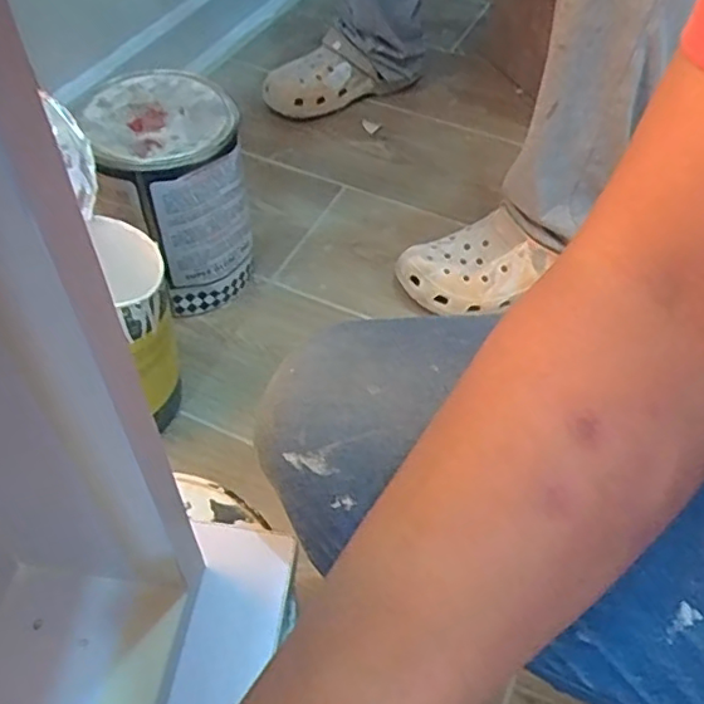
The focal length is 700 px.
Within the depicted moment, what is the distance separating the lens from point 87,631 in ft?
1.08

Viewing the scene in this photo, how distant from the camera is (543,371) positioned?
24.3cm

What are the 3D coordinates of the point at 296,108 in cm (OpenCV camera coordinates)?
(-8.0, -34.8, 100.6)

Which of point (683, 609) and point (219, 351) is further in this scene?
point (219, 351)

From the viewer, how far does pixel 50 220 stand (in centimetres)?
19.7

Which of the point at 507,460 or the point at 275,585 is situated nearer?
the point at 507,460

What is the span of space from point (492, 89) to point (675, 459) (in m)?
0.96

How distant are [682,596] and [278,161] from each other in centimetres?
80.3

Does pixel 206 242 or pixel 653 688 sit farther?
pixel 206 242

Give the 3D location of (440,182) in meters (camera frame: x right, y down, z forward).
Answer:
(0.120, -0.229, 0.950)

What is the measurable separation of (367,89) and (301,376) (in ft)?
2.64

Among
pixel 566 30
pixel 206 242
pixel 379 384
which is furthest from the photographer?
pixel 206 242

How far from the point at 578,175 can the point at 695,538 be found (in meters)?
0.53

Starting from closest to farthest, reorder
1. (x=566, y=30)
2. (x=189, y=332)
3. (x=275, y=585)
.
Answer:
1. (x=275, y=585)
2. (x=566, y=30)
3. (x=189, y=332)

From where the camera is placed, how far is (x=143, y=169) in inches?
24.87

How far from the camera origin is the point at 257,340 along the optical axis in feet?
2.50

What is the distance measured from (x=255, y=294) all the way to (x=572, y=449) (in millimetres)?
610

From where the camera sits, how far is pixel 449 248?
80.1 centimetres

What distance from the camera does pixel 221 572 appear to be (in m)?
0.37

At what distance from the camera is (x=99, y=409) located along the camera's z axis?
22.9 cm

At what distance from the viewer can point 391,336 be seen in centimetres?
34.8

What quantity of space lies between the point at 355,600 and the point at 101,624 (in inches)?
6.50

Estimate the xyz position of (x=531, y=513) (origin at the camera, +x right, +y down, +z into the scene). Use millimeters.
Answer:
(58, 52, 226)
